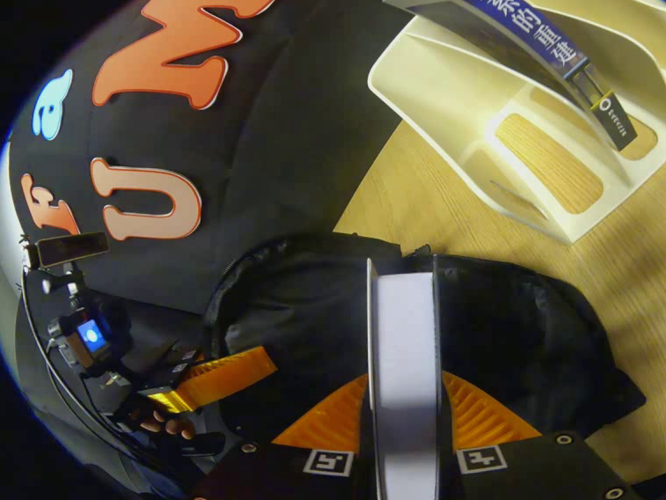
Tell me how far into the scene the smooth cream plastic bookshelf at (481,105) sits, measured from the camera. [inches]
Roughly 10.8 in.

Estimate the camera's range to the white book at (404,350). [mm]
Estimated at 125 mm.

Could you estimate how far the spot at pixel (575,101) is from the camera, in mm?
About 109 mm from the camera.

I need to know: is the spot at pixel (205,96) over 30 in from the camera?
no

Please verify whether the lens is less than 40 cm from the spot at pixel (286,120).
no

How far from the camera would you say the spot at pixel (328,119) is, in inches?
It's about 20.1 in away.

